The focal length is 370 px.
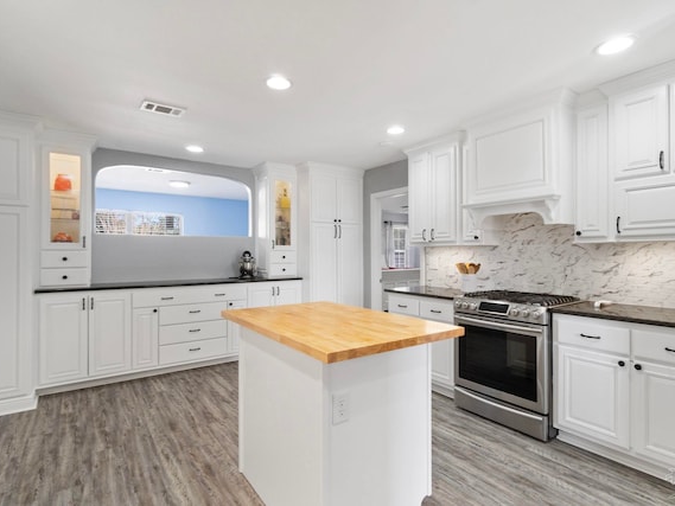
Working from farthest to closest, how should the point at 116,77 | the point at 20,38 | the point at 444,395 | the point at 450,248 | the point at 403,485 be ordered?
the point at 450,248 → the point at 444,395 → the point at 116,77 → the point at 20,38 → the point at 403,485

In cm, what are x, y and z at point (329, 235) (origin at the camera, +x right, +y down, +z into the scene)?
(-11, -24, 505)

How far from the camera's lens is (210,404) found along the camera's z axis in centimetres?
334

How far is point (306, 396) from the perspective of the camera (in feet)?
5.26

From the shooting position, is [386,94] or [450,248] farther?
[450,248]

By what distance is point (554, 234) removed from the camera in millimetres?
3109

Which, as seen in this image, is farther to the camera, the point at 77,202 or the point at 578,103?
the point at 77,202

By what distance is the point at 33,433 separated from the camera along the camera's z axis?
286cm

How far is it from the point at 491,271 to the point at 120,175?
17.8ft

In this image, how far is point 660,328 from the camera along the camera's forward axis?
2.07 meters

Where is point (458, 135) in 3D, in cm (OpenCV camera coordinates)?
(115, -112, 352)

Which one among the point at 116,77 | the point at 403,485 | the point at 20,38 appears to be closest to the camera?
the point at 403,485

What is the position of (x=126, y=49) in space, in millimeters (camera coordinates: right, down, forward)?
(-1197, -1160, 2181)

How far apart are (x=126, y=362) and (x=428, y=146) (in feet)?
12.5

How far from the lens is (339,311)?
89.9 inches

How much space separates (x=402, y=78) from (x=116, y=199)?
5957mm

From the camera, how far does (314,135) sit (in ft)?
12.3

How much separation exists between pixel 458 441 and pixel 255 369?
5.12ft

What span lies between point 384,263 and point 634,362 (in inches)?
273

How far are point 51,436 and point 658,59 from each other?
477 cm

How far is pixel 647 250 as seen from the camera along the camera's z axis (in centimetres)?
257

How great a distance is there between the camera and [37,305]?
3.52 metres
